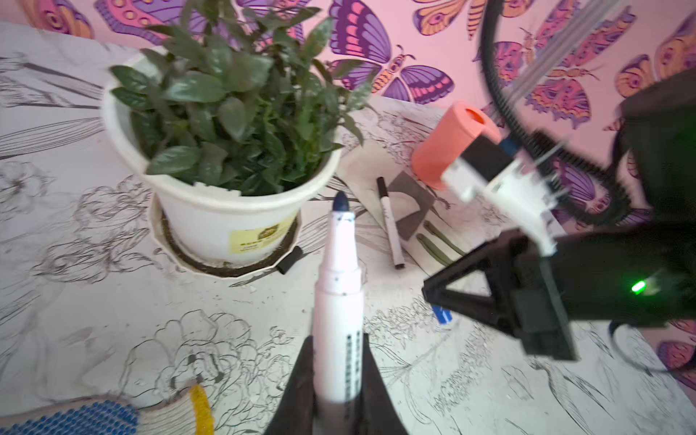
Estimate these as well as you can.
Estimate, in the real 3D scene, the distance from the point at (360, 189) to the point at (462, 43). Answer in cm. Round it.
approx 42 cm
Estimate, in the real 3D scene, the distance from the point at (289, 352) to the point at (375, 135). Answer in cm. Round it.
approx 39 cm
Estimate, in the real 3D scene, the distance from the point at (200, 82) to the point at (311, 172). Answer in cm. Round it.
approx 9 cm
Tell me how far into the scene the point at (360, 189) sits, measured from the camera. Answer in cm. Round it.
Depth: 39 cm.
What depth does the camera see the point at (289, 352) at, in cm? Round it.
25 cm or so.
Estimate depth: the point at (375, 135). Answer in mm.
Roughly 491 mm.
